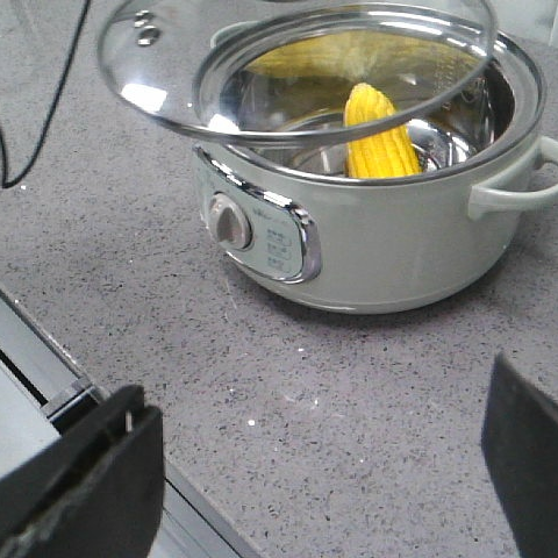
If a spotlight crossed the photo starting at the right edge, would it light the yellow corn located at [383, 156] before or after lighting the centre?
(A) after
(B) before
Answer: (B)
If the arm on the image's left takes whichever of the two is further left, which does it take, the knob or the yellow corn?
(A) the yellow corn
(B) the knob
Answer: (B)
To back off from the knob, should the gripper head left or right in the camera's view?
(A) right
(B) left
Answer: (A)
